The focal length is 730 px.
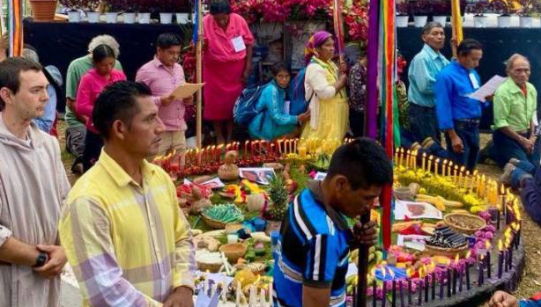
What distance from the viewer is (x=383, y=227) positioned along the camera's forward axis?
4.93 m

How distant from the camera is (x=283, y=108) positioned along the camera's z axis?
349 inches

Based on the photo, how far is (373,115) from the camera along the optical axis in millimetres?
4500

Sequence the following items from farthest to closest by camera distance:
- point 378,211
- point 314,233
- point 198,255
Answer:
point 378,211 > point 198,255 > point 314,233

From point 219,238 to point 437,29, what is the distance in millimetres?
3898

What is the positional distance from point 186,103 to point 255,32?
156 centimetres

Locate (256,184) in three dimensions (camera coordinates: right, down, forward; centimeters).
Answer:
(-14, 31, 744)

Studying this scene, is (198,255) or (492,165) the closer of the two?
(198,255)

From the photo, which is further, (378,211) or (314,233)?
(378,211)

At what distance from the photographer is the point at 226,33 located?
9121 millimetres

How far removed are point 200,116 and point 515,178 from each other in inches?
135

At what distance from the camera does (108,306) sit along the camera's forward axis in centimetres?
257

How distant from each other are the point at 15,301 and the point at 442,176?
4.99m

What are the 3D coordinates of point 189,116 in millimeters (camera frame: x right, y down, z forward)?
(-1038, -477, 9419)

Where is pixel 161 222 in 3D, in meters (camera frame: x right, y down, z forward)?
(-0.42, 0.26, 2.81)

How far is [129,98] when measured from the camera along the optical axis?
2683mm

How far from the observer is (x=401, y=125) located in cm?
881

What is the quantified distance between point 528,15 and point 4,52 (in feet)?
25.1

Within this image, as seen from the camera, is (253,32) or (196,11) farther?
(253,32)

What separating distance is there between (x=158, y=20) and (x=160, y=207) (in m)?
8.15

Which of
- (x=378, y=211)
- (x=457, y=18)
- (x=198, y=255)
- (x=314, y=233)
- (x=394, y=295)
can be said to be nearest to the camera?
(x=314, y=233)

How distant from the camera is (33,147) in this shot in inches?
138

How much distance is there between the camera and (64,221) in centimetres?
264
